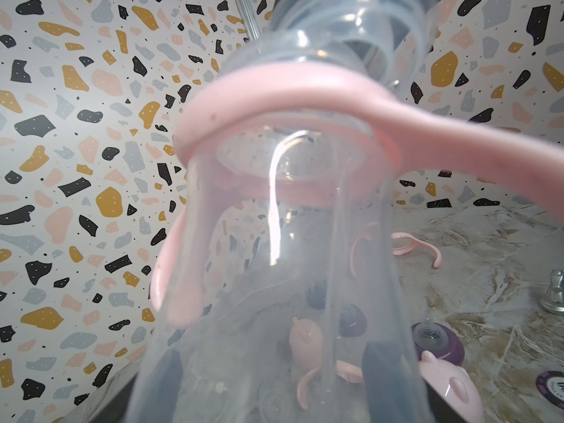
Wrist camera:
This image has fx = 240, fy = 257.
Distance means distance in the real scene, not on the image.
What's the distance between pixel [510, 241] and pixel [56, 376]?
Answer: 0.921 metres.
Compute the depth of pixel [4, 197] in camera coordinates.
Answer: 0.404 metres.
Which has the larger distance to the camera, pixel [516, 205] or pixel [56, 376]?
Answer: Pixel [516, 205].
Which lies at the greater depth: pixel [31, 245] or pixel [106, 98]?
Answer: Pixel [106, 98].
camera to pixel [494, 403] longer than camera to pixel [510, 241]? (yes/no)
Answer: No.
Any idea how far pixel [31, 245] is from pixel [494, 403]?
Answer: 0.750 metres.
